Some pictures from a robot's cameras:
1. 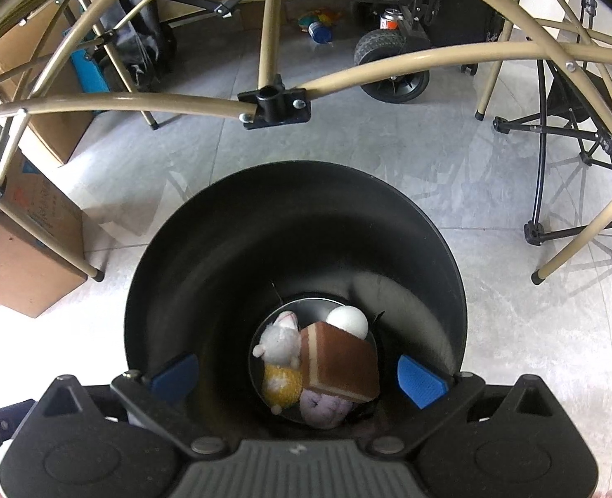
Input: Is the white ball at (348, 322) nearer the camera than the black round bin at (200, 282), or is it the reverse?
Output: black round bin
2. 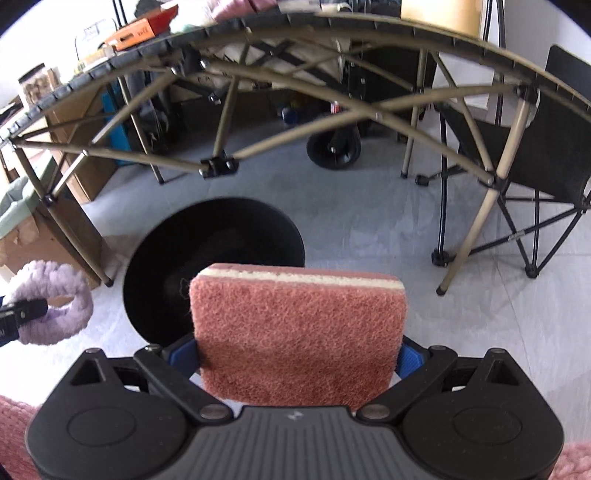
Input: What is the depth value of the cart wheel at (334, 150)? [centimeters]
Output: 75.2
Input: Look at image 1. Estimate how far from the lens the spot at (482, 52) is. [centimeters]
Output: 14.4
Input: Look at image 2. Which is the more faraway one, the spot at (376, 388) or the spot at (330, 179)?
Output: spot at (330, 179)
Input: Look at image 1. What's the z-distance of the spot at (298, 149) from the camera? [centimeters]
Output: 59.7
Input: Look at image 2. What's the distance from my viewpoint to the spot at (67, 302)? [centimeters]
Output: 57.5
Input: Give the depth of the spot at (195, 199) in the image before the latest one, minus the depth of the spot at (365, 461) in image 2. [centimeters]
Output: 17.0
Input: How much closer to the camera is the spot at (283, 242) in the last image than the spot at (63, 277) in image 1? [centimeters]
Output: 11.4
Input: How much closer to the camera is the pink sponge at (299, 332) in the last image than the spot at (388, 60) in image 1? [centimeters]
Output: 6.3
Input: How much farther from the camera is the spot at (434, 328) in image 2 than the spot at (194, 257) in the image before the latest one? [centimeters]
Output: 27.3
